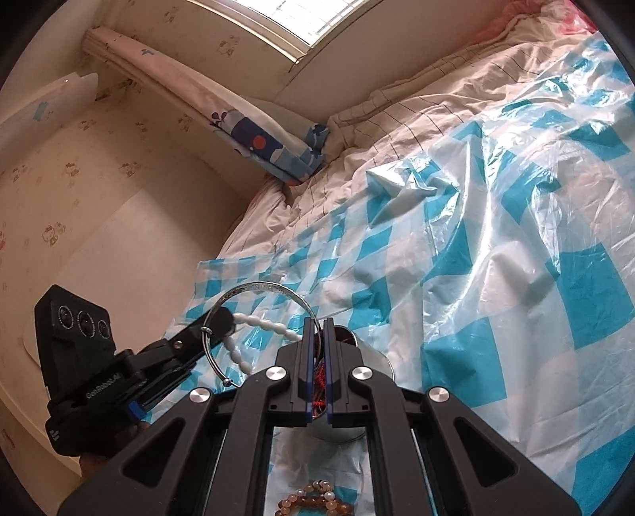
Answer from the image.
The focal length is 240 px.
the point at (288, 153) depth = 84.8 cm.
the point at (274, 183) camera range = 93.5 cm.
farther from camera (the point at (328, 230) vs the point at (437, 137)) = The point at (328, 230).
